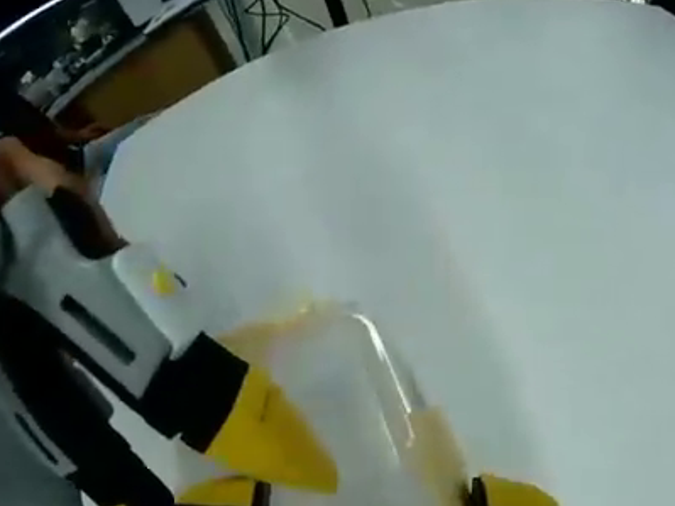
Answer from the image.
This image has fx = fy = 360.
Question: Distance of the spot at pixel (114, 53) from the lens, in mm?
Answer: approximately 1247 millimeters

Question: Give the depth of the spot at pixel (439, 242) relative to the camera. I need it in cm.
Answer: approximately 23.0 centimeters

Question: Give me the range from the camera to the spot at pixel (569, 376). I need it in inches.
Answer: approximately 6.3 inches

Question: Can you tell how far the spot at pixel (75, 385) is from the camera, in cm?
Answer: approximately 10.3 centimeters

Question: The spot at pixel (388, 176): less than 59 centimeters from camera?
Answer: yes

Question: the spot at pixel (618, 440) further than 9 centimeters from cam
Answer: yes

